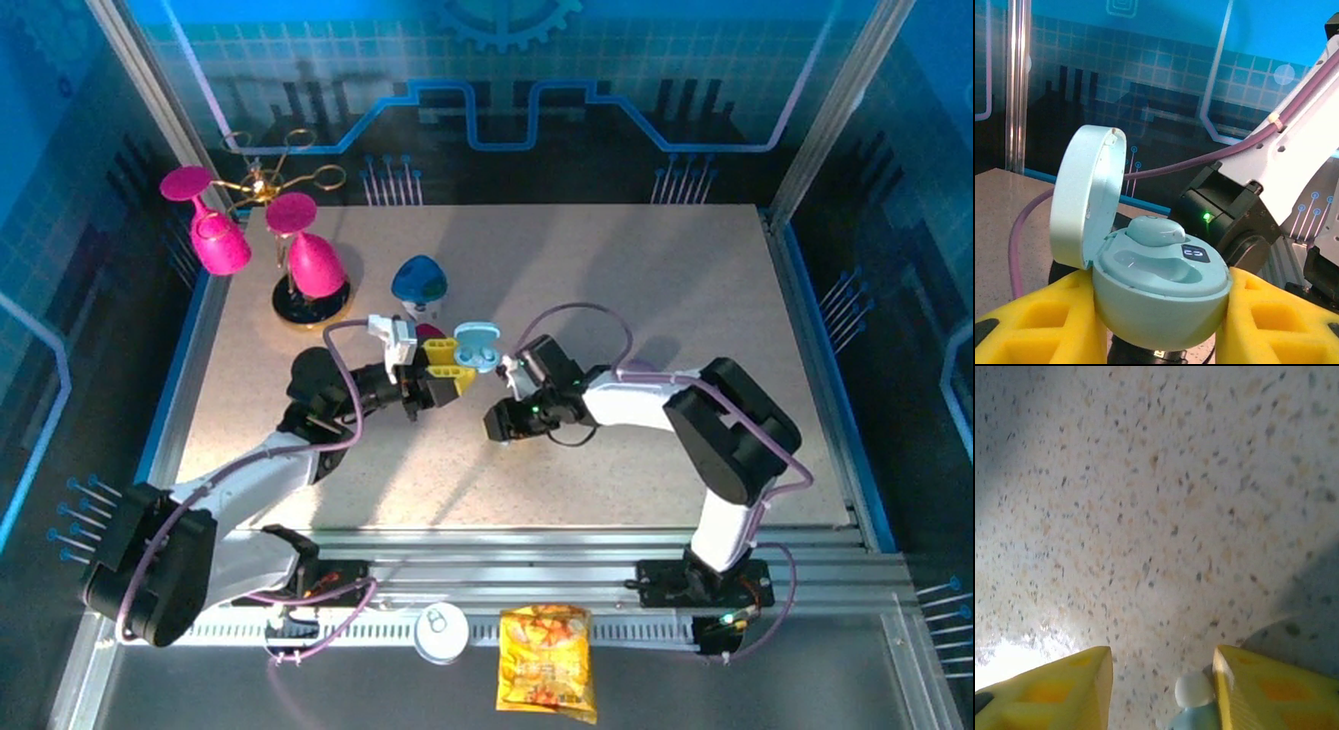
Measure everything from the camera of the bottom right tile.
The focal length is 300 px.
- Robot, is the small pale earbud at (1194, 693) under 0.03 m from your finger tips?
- Yes.
